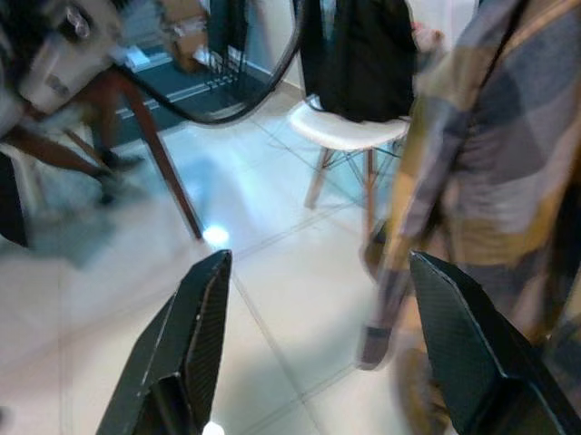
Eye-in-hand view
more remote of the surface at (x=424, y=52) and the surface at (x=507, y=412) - The surface at (x=424, y=52).
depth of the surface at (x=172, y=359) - 6.9 cm.
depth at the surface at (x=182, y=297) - 8.3 cm.
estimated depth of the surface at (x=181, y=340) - 7.3 cm.
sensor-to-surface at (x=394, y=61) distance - 96.5 cm.
